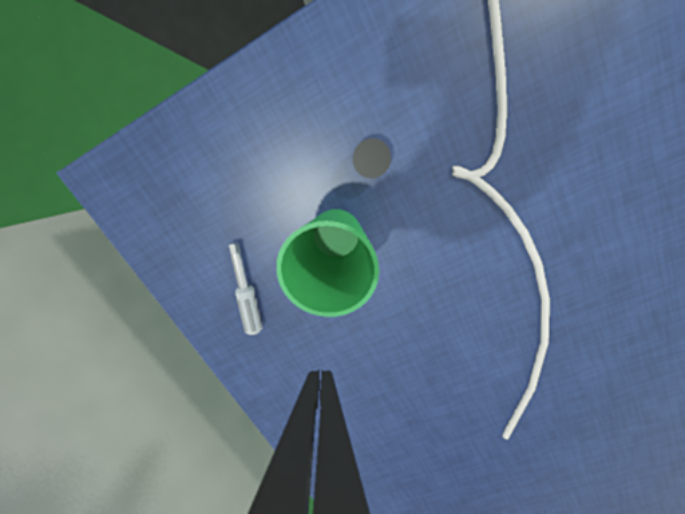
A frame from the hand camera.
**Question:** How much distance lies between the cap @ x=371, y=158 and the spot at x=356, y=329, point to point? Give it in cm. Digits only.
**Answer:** 17.6

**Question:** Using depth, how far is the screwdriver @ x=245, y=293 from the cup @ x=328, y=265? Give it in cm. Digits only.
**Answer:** 8.9

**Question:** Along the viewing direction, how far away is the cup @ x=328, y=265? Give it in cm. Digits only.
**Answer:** 27.7

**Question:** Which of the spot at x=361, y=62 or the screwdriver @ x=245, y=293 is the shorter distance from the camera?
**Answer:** spot at x=361, y=62

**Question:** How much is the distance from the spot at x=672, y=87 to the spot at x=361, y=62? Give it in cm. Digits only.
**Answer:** 24.4

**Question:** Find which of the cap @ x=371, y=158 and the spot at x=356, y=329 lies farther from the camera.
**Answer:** spot at x=356, y=329

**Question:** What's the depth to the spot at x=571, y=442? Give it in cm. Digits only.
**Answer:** 36.6

